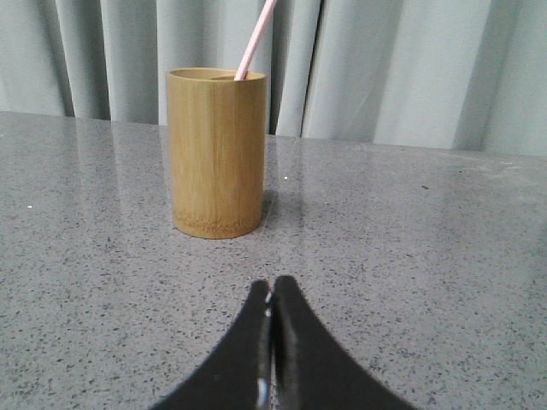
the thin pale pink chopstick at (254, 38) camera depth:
36 centimetres.
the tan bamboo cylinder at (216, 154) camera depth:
32 centimetres.
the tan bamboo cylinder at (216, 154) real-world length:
15 centimetres.
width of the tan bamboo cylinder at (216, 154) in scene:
7 centimetres.
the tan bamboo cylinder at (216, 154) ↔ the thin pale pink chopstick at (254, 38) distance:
11 centimetres.
